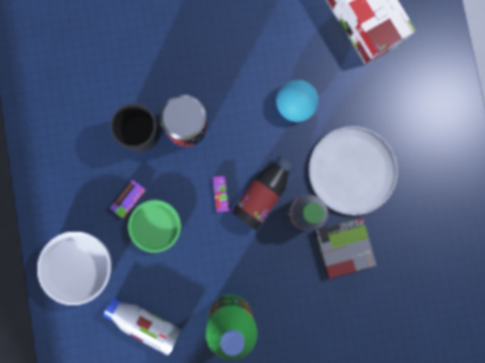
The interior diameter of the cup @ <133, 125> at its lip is 6.2 cm.
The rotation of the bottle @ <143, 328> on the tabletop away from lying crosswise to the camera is 28 deg.
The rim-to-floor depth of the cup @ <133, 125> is 10.1 cm.
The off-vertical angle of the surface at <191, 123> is 89 deg.
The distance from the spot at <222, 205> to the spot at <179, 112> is 18.5 cm.
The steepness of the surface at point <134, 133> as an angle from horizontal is 0 deg.
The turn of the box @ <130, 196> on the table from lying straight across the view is 52 deg.
